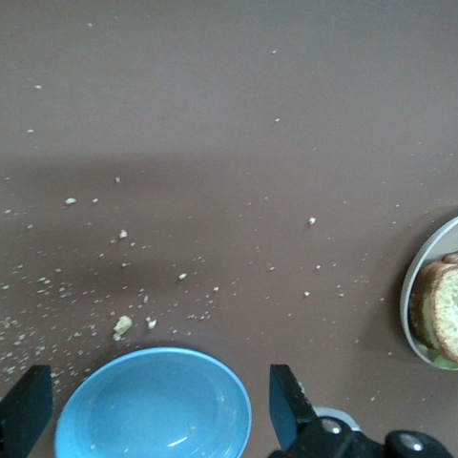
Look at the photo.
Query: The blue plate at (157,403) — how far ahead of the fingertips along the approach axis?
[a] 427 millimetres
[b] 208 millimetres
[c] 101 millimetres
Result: b
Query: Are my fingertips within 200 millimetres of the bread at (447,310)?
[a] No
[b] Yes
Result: a
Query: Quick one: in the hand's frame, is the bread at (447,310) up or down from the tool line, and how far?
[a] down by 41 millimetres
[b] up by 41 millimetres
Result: a
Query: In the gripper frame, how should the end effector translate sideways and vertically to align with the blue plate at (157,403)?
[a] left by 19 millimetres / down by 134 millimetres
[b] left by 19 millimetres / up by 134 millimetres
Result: a
